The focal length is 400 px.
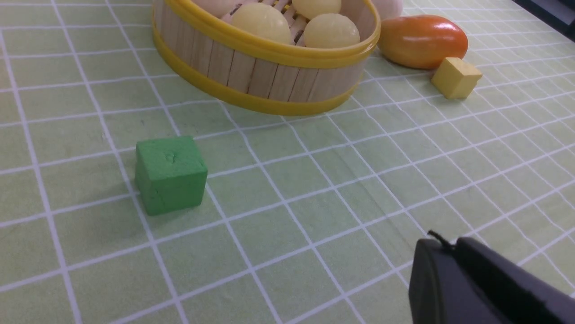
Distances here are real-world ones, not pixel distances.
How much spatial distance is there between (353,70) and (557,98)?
0.373 meters

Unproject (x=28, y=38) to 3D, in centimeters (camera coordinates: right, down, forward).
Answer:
(-21.4, -10.5, 33.2)

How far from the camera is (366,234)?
299mm

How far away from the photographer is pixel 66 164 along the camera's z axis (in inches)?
10.37

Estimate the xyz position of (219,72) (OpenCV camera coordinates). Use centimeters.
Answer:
(-5.8, -7.9, 33.8)

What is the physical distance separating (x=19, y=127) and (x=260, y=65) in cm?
17.5

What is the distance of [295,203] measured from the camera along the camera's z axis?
0.980 ft

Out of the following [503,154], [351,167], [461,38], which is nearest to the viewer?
[351,167]

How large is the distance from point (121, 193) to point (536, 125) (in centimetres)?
47.4

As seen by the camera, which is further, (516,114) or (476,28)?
(476,28)

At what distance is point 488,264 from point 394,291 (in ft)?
0.604

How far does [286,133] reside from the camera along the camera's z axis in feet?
1.144

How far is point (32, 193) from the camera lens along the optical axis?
0.798 ft

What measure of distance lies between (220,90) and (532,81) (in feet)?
1.558

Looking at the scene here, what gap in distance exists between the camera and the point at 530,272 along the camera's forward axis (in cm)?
31.8

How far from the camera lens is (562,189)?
1.366 feet

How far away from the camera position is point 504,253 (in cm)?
32.7

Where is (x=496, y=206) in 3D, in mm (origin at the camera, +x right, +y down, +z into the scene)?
(185, 35, 366)

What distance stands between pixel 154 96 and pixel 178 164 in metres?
0.108

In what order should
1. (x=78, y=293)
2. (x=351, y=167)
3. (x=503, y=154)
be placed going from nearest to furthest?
(x=78, y=293), (x=351, y=167), (x=503, y=154)

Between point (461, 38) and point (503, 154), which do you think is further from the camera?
point (461, 38)

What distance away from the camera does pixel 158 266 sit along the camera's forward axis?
236 mm

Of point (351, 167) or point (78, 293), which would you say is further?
point (351, 167)
